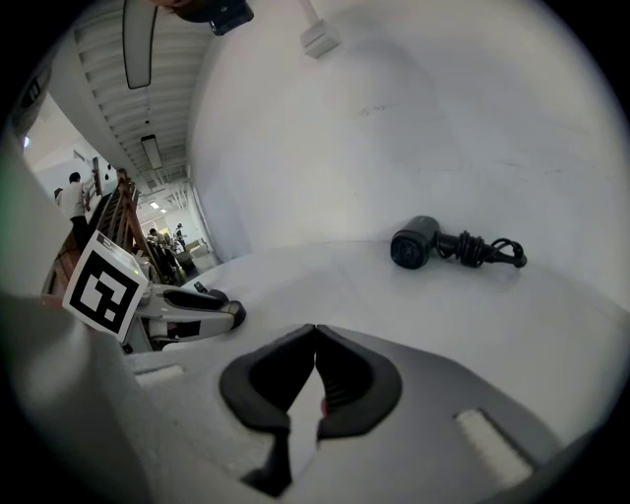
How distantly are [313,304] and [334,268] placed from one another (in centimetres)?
10.6

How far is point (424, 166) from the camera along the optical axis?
233mm

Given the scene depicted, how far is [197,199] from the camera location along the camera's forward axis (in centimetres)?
225.0

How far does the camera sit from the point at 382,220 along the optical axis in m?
0.346

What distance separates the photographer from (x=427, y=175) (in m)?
0.236

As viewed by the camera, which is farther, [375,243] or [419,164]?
[375,243]

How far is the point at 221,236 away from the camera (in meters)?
1.819

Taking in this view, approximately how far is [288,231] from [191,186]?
323.0cm

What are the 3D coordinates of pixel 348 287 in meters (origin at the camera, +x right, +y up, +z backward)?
(0.054, -0.061, -0.241)

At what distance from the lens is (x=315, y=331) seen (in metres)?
0.101

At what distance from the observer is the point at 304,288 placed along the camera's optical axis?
0.877 feet

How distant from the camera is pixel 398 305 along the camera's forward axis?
0.181 metres

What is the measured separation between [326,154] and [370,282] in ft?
1.151

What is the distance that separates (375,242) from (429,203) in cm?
16.1

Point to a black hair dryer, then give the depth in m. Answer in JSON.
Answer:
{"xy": [414, 244], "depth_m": 0.211}

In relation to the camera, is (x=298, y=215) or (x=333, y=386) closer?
(x=333, y=386)

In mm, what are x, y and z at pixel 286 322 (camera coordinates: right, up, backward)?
(-43, -103, -201)
